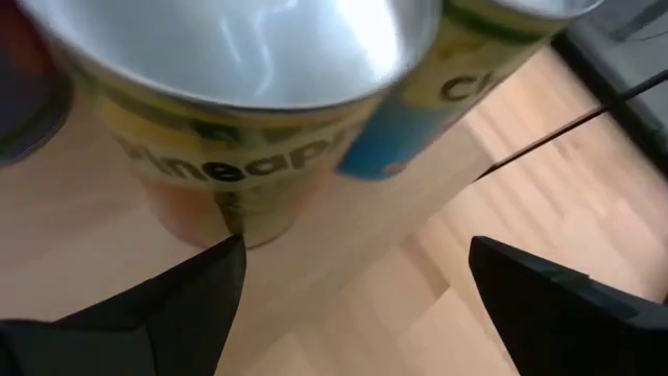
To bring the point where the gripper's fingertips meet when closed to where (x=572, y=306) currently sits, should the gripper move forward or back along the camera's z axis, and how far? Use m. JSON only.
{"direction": "back", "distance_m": 0.041}

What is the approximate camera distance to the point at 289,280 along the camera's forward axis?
0.439 feet

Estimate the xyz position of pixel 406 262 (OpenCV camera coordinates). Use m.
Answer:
(0.044, 0.042, 0.199)

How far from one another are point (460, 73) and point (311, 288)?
0.094 m

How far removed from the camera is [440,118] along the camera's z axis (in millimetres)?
109

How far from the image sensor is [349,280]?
0.141 metres

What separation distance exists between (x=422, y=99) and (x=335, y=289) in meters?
0.081

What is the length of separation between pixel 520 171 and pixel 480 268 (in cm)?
18.5

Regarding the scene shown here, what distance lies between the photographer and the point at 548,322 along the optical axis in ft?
0.244

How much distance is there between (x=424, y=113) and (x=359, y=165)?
0.150 feet

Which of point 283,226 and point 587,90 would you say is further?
point 587,90

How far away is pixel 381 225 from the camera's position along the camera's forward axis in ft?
0.505

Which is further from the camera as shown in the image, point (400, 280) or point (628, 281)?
point (628, 281)

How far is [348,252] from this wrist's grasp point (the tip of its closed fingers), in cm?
3.7

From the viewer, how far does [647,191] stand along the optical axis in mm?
290

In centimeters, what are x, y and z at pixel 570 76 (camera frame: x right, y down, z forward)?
(22.6, -10.8, 31.7)

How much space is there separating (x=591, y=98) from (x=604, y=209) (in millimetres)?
115

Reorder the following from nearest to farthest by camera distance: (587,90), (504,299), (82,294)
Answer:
1. (504,299)
2. (82,294)
3. (587,90)

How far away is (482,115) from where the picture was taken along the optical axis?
0.867 ft

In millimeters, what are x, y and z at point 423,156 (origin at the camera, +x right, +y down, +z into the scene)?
(47, -18, 174)

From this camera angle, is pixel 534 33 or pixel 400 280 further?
pixel 400 280

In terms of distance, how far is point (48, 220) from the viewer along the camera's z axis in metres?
0.117

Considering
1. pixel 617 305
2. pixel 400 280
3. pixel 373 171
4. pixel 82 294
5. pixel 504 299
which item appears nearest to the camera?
pixel 617 305

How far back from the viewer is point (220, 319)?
0.086 m

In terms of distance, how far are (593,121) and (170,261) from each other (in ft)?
1.170

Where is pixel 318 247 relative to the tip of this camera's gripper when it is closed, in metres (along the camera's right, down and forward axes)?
(-0.016, 0.005, 0.033)

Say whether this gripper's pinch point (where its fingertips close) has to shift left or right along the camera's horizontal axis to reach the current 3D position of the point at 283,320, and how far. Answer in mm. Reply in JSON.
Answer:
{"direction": "left", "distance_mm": 29}
